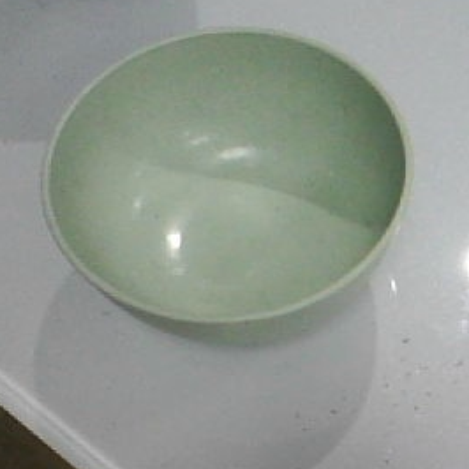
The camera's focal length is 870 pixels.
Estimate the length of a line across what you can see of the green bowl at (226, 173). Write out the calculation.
Physical size ≈ 12.7 cm
Opposite edges: (44, 176), (408, 176)
Size in the image = 408 - 44 = 364 px
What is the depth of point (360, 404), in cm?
34.0
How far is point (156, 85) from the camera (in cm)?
34.4
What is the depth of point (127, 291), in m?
0.325
